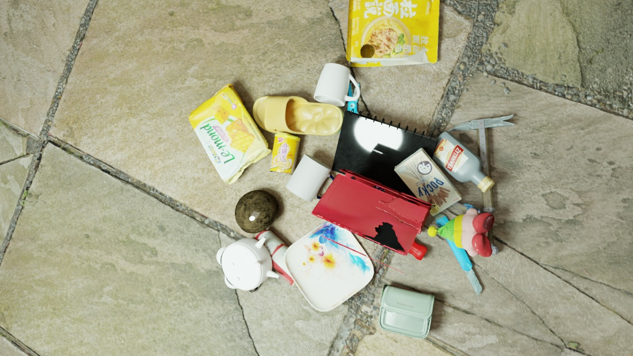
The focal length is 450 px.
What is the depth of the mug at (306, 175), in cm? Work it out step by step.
Opposite edges: (318, 160), (297, 196)
Real span parallel to the image plane ≈ 10.6 cm
Span in pixels = sqrt((318 - 297)^2 + (196 - 160)^2) = 42 px
Distance = focal length * real span / span in pixels = 450 * 10.6 / 42 = 113.6 cm
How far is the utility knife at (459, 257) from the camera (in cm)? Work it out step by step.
Opposite edges: (438, 214), (482, 291)
Real span parallel to the image plane ≈ 20.8 cm
Span in pixels = sqrt((482 - 438)^2 + (291 - 214)^2) = 89 px
Distance = focal length * real span / span in pixels = 450 * 20.8 / 89 = 105.2 cm
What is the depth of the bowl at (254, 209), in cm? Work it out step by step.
Opposite edges: (234, 211), (278, 211)
Real span parallel to the image plane ≈ 11.5 cm
Span in pixels = 278 - 234 = 44 px
Distance = focal length * real span / span in pixels = 450 * 11.5 / 44 = 117.6 cm
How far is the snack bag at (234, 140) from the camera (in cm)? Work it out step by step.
Opposite edges: (207, 100), (248, 166)
Real span parallel to the image plane ≈ 21.4 cm
Span in pixels = sqrt((248 - 207)^2 + (166 - 100)^2) = 78 px
Distance = focal length * real span / span in pixels = 450 * 21.4 / 78 = 123.5 cm
